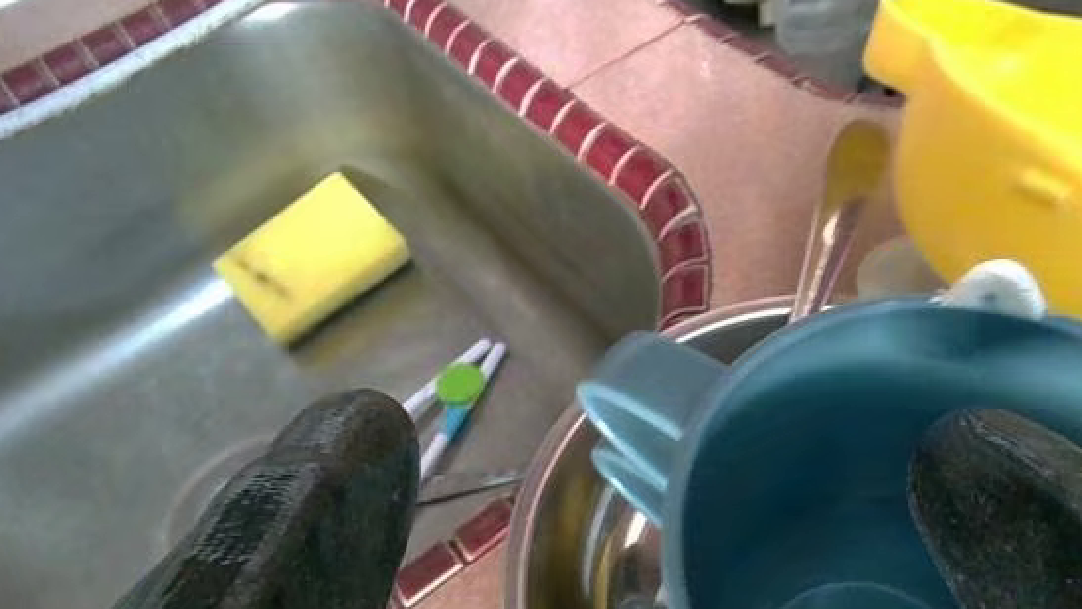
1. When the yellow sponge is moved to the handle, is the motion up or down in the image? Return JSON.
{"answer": "down"}
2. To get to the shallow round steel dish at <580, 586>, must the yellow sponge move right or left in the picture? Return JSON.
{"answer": "right"}
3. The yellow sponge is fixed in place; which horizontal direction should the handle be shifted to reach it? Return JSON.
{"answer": "left"}
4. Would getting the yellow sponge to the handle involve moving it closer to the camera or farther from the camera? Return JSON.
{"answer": "closer"}
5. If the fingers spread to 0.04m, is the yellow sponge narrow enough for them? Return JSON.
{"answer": false}
